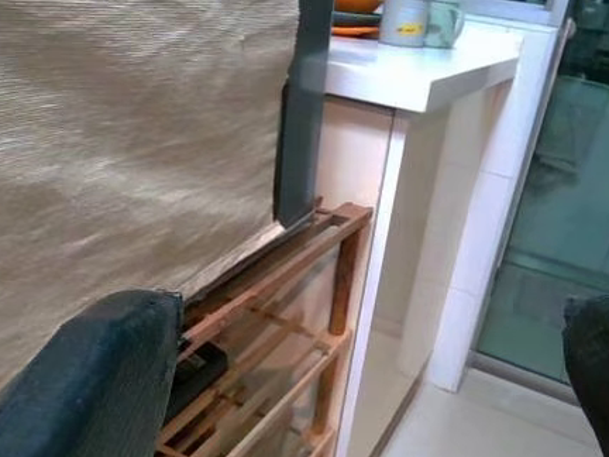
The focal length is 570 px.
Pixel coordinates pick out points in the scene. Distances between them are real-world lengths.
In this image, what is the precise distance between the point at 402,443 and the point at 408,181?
63.1 cm

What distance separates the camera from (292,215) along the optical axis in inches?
21.25

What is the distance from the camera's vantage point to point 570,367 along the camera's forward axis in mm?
96

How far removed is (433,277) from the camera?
38.53 inches

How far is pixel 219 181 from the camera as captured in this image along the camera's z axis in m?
0.41

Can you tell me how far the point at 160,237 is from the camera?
1.217 ft

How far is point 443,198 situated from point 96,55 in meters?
0.68

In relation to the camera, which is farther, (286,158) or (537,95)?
(537,95)

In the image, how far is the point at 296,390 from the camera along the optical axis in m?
0.67

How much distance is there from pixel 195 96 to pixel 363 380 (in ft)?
1.84

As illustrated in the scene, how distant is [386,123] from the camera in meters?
0.65

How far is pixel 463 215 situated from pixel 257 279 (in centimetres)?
60.8

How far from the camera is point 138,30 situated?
0.31m

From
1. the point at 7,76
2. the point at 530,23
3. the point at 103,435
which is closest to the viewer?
the point at 103,435

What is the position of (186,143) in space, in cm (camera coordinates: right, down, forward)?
(-7.4, -5.4, 36.9)

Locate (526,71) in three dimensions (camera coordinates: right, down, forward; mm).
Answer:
(377, -266, 954)

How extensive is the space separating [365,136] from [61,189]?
1.406 feet

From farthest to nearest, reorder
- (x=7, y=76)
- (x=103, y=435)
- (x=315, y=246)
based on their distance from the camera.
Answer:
1. (x=315, y=246)
2. (x=7, y=76)
3. (x=103, y=435)

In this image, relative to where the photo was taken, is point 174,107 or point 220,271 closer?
point 174,107

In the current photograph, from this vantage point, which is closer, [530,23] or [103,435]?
[103,435]

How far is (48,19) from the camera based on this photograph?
26.2cm

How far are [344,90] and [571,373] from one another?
58.2 cm

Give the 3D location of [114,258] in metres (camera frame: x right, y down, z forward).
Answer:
(-0.111, 0.018, 0.340)
